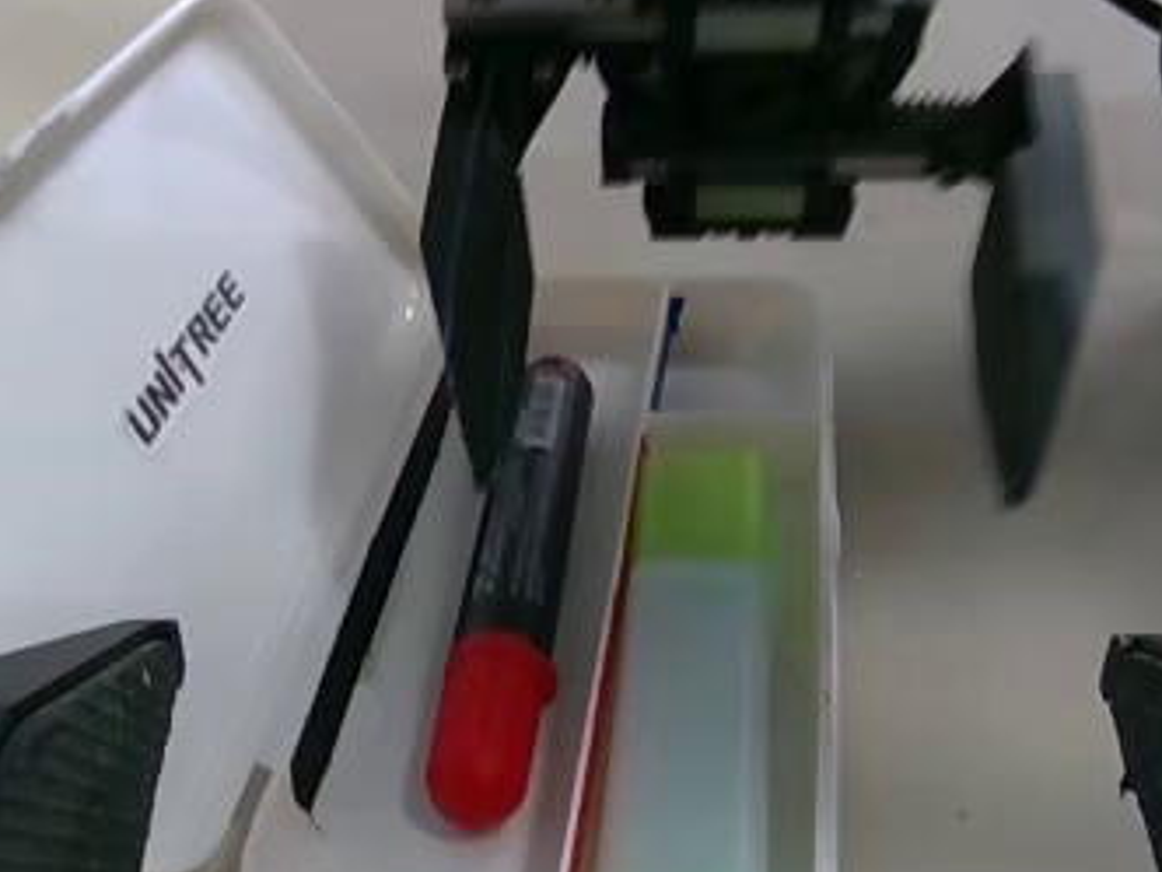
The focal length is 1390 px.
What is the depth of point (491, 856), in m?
0.21
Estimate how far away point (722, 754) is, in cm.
21.4
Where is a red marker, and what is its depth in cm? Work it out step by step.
Pixel: (498, 684)
Edge pixels: (466, 583), (558, 605)
Size in pixels = √((558 - 466)² + (605 - 583)²) = 95 px
Physical size ≈ 1.6 cm
Distance = focal length × physical size / size in pixels = 1390 × 1.6 / 95 = 23.4 cm
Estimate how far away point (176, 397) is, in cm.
22.7
